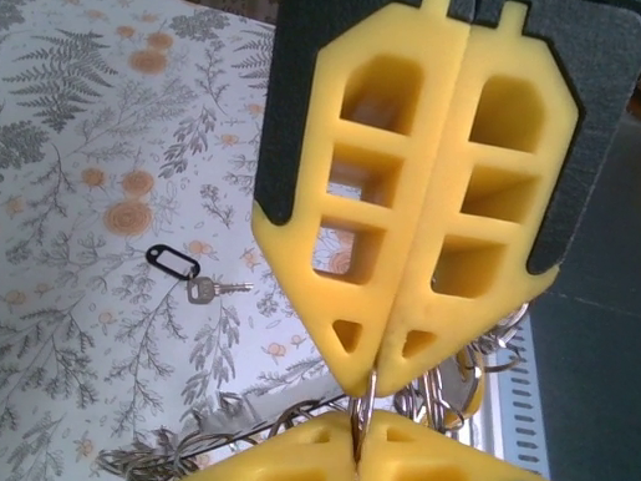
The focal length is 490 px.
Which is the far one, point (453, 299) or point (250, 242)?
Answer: Point (250, 242) is farther.
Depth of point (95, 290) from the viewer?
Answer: Looks like 0.393 m.
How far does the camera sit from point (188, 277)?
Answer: It's about 0.413 m away.
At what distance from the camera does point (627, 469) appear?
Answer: The depth is 0.393 m.
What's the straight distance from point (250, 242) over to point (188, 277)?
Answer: Around 0.066 m, point to point.
